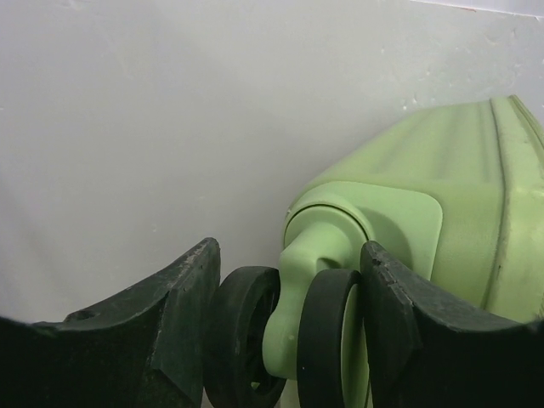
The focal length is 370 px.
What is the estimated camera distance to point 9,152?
40.1 centimetres

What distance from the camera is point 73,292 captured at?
1.637 ft

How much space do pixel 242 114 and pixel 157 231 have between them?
18.5cm

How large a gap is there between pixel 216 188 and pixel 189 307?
1.206ft

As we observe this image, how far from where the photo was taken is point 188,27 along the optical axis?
37.7 cm

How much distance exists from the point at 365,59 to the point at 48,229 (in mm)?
426

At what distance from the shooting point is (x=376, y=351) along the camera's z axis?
10.6 cm

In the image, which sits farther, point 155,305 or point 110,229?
point 110,229

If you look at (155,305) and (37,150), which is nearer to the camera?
(155,305)

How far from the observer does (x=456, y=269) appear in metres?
0.141

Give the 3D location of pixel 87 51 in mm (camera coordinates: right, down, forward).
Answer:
(-181, -150, 370)

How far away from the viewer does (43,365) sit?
1.92 inches

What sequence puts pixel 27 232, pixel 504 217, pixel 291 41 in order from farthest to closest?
pixel 27 232 → pixel 291 41 → pixel 504 217

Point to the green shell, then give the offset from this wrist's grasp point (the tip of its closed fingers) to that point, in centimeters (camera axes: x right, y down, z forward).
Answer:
[460, 212], offset (7.2, -1.5, -0.1)

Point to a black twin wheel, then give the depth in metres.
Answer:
(328, 340), 0.103 metres

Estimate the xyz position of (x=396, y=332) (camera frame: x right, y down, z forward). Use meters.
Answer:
(0.030, 0.031, 0.086)

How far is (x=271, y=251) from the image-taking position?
52.6cm

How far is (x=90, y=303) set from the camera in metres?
0.513

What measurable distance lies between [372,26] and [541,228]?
13.48 inches
